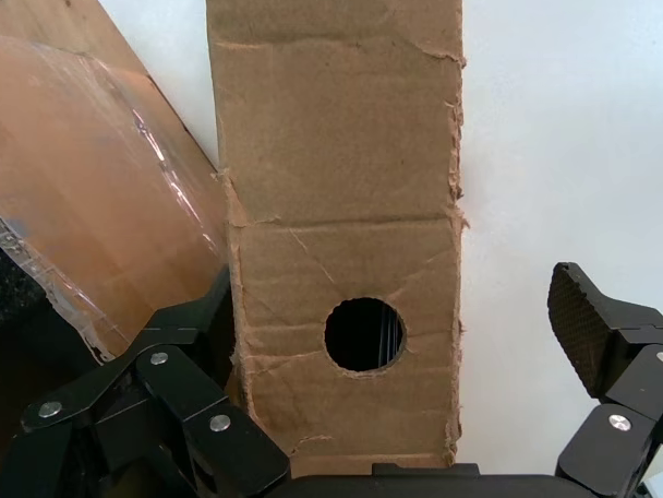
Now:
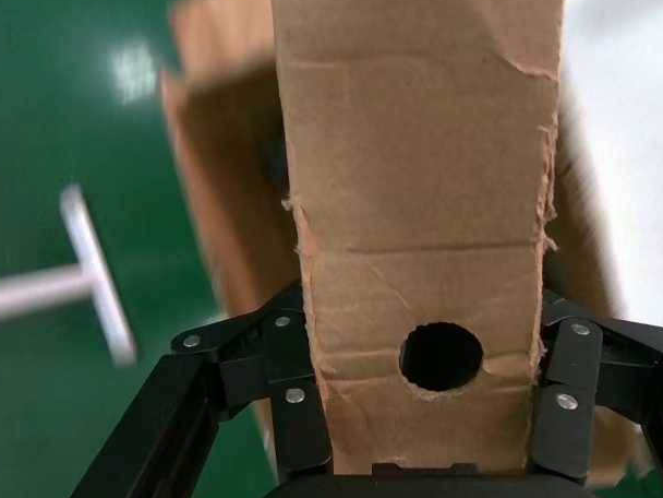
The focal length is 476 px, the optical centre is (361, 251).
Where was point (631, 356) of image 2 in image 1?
on the gripper
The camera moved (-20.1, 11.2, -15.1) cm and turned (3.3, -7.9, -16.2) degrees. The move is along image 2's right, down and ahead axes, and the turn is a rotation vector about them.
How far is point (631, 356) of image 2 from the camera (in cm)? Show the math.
In image 1: it moves with the camera, so can't triangulate
Depth by eye ~ 11.4 cm
